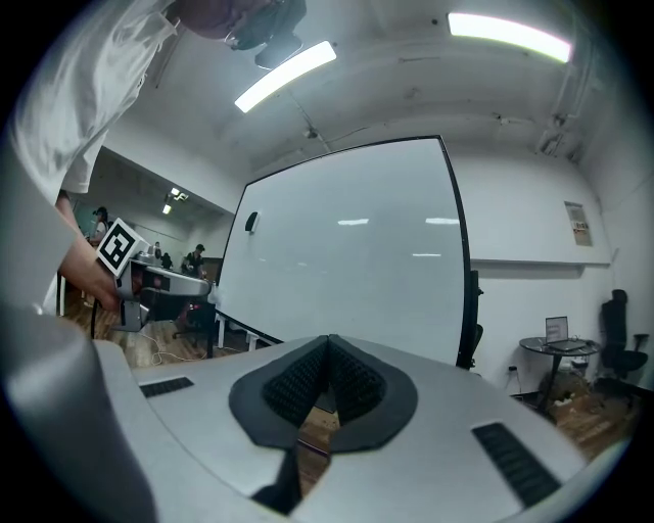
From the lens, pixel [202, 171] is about 196 centimeters away.
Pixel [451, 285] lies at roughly 37 centimeters from the camera.
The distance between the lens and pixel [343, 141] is 191 centimeters.
